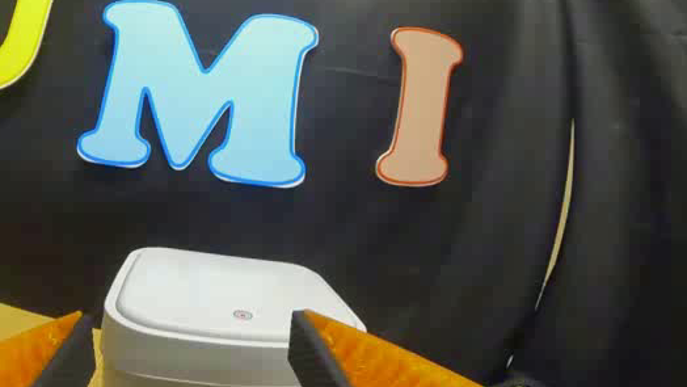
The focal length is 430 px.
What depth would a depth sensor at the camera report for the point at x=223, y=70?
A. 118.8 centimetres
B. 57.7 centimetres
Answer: B
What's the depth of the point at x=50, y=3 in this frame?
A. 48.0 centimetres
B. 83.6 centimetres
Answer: A
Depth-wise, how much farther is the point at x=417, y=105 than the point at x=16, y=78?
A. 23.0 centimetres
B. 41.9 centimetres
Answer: A
